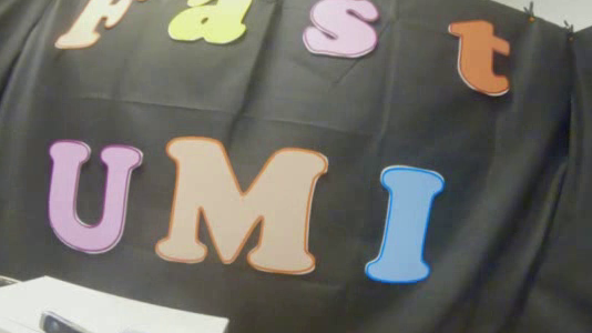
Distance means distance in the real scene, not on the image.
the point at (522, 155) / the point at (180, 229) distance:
33.4 inches
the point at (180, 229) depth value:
29.5 inches
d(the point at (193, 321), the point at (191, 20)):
32.3 inches
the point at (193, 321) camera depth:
21.9 inches
